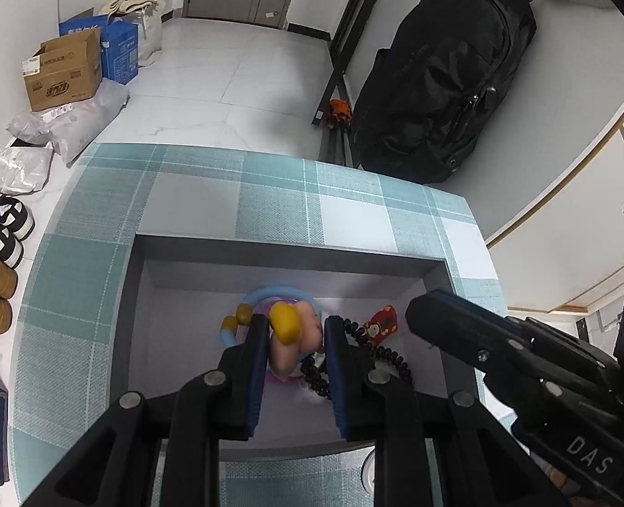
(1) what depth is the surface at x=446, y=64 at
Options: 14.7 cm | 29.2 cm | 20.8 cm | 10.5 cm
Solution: 29.2 cm
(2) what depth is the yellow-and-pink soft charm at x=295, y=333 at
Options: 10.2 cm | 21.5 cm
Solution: 10.2 cm
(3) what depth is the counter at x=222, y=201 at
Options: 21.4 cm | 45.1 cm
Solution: 21.4 cm
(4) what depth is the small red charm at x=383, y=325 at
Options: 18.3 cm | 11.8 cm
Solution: 18.3 cm
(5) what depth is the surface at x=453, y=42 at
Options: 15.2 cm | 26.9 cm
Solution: 26.9 cm
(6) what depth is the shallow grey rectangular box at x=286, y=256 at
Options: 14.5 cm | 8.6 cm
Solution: 14.5 cm
